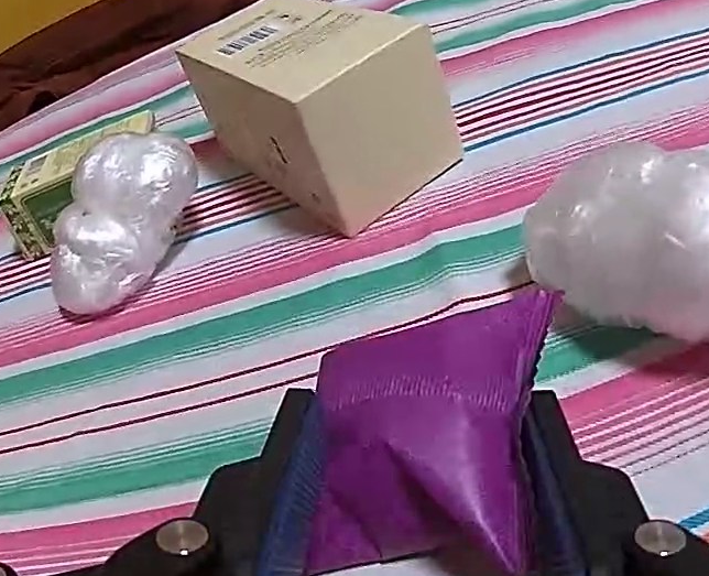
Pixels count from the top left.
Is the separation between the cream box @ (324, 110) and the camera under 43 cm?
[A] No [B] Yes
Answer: [B]
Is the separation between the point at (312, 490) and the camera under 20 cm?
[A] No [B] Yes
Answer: [B]
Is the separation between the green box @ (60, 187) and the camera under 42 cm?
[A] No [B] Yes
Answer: [B]
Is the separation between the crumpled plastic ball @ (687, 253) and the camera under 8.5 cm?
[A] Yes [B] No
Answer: [B]
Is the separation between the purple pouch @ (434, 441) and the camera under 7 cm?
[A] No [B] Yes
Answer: [A]
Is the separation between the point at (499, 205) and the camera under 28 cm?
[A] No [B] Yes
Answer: [B]
